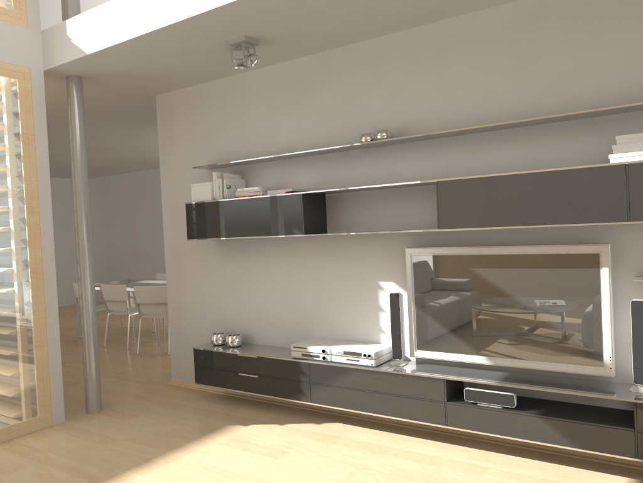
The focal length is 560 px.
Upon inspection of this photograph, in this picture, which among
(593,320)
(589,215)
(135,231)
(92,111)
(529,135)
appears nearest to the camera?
(589,215)

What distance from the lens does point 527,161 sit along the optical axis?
3.34m

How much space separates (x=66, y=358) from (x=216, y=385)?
3.01 meters

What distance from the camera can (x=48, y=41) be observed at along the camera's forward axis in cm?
419

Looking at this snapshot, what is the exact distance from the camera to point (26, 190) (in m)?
4.12

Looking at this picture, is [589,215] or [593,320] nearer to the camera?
[589,215]

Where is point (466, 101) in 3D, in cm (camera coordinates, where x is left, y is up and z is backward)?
(-92, 89, -353)

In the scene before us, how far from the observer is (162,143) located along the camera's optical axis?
516cm

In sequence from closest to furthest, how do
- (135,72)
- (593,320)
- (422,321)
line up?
(593,320) → (422,321) → (135,72)

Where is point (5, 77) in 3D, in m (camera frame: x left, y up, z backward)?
(2.28, 1.18, -4.02)

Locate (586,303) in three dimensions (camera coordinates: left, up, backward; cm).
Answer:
(-148, -35, -311)

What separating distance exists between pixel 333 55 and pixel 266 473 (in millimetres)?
2859

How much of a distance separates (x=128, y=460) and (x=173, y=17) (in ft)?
9.09

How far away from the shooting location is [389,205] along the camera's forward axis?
388cm

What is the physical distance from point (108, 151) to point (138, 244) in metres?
3.35

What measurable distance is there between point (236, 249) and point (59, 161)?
5.97m

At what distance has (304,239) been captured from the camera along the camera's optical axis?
430cm

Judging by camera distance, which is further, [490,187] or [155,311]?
[155,311]

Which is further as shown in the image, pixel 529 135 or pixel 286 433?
pixel 286 433

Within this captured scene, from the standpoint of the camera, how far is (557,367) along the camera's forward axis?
3.21 meters

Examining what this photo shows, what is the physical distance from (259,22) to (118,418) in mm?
3103

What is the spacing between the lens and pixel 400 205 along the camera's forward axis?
382cm

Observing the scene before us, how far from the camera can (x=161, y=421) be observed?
4.21 meters
